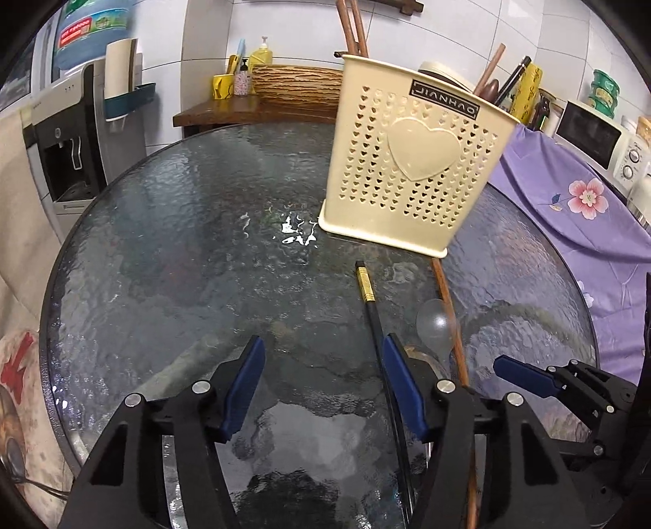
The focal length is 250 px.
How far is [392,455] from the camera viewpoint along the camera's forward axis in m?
0.111

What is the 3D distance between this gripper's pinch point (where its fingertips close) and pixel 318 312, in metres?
0.042

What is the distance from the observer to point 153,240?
0.631 ft

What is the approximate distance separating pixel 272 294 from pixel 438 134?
6.64 inches

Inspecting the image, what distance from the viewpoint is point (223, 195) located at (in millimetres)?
254

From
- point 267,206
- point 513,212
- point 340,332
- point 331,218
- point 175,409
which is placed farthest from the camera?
point 513,212

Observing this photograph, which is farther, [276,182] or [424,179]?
[276,182]

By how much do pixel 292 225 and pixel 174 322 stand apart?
13.7 cm

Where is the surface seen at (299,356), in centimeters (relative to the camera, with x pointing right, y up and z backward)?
(-1.6, -5.1, -14.7)

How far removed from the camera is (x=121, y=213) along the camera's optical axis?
8.29 inches

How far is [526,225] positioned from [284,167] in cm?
46.1

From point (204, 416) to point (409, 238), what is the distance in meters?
0.215

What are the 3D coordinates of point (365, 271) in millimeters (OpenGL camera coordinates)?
(32, 2, -194)

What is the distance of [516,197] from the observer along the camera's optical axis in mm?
569

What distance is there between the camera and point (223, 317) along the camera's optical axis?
15.6 centimetres

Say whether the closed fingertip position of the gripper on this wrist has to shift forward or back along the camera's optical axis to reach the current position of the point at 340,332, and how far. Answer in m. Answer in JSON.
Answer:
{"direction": "forward", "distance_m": 0.033}

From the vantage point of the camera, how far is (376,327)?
16.4 cm

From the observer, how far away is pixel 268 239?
215 mm

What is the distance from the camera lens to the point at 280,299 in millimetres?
174

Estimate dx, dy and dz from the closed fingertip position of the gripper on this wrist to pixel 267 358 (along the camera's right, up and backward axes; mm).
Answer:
(-34, -17, -12)

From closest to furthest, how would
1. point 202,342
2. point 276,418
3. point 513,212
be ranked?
1. point 276,418
2. point 202,342
3. point 513,212

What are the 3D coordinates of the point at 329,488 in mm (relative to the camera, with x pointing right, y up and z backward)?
(3, -113, -95)

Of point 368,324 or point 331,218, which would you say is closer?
point 368,324

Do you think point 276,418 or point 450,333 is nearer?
point 276,418

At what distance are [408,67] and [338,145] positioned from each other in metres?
1.070

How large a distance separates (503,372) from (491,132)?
0.177 m

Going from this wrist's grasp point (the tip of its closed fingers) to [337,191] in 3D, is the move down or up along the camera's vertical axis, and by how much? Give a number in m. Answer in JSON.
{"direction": "up", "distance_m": 0.103}
